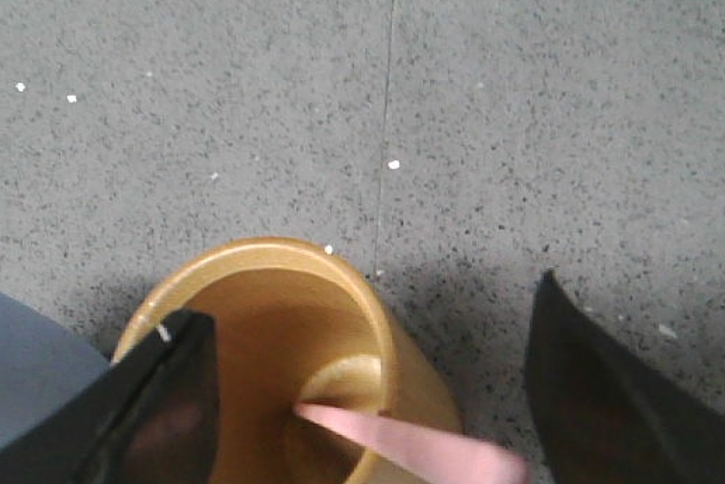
**Question:** the depth at the pale pink chopstick at pixel [478, 473] in millimetres?
**Answer:** 87 millimetres

**Question:** Check: the pale pink chopstick at pixel [478, 473] lies to the left of the end effector? Reply YES or NO.
**Answer:** NO

